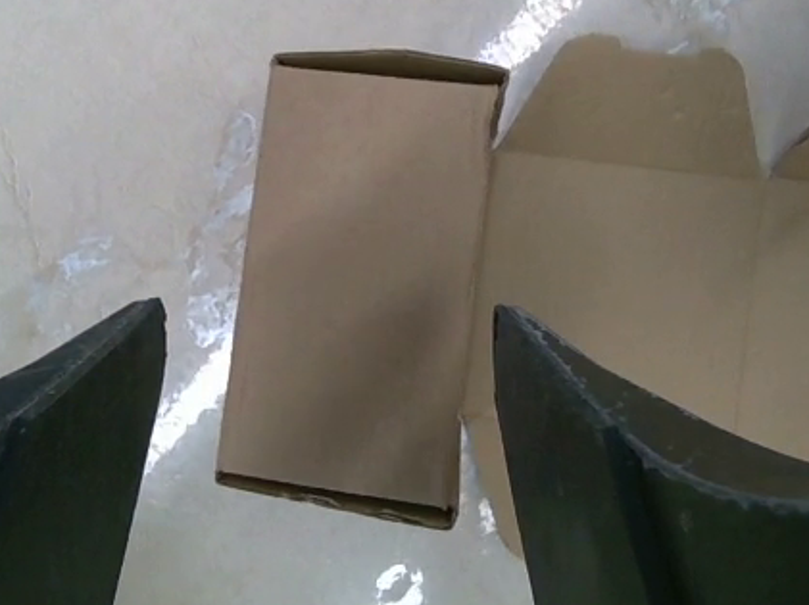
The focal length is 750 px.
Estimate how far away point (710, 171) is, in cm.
27.7
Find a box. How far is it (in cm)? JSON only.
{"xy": [763, 302], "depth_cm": 27.3}
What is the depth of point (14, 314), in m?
0.299
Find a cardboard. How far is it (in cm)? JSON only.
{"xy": [369, 193], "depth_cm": 18.7}
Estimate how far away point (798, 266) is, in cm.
27.2
